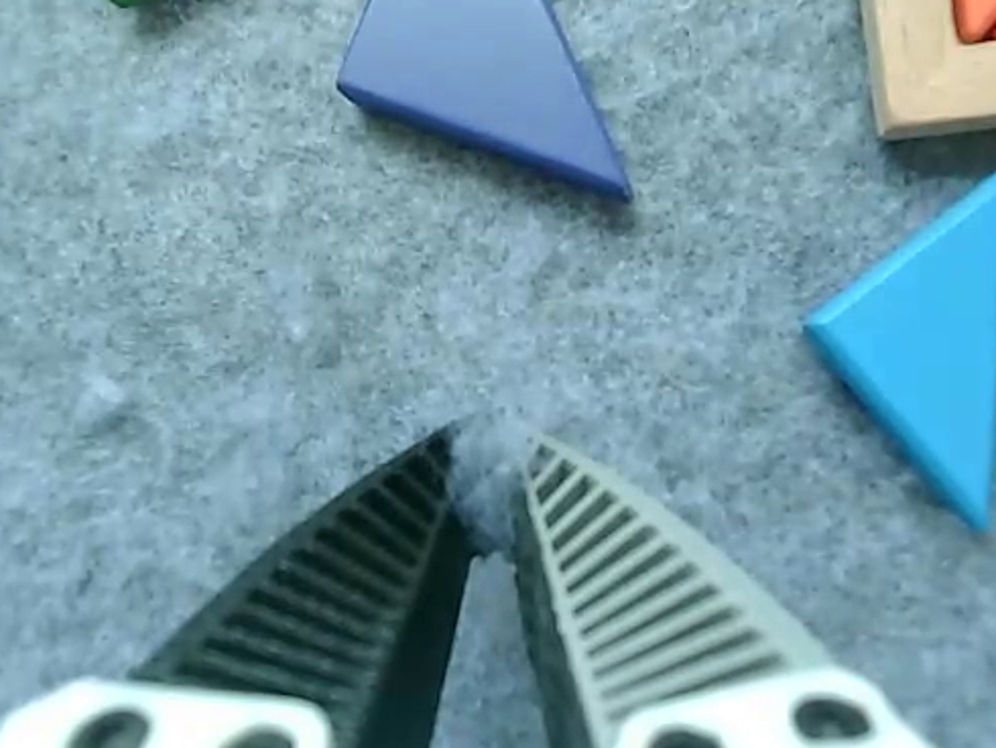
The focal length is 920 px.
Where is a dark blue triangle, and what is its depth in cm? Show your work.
Location: (478, 27)
Edge pixels: (344, 92), (548, 0)
Size in pixels = sqrt((548 - 344)^2 + (92 - 0)^2) = 224 px
Real size ≈ 3.2 cm
Depth = focal length * real size / size in pixels = 920 * 3.2 / 224 = 13.1 cm
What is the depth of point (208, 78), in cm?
14.7
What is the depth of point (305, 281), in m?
0.14
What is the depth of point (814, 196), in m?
0.13
